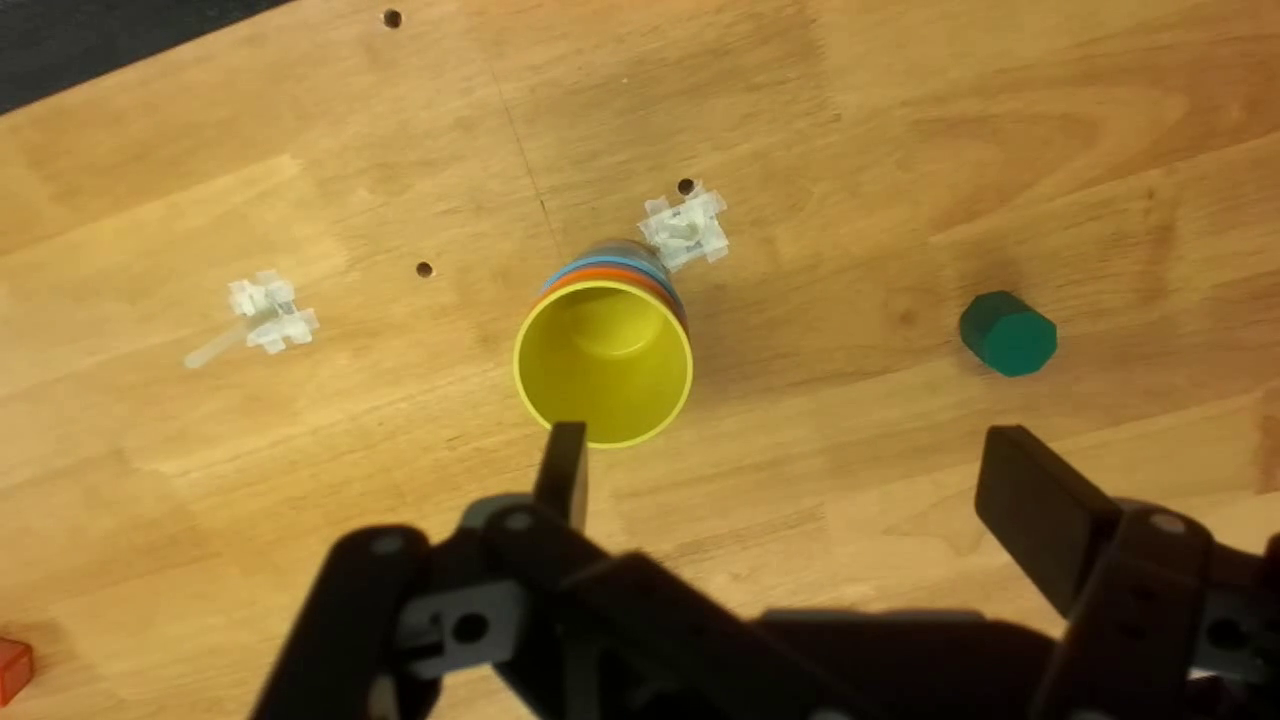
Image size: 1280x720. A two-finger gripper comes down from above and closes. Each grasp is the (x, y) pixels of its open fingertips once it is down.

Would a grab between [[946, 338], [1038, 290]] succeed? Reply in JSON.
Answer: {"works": true}

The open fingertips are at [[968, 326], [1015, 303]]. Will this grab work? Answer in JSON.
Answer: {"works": false, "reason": "too_narrow"}

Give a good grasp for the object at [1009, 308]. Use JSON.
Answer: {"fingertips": [[960, 365], [1037, 287]]}

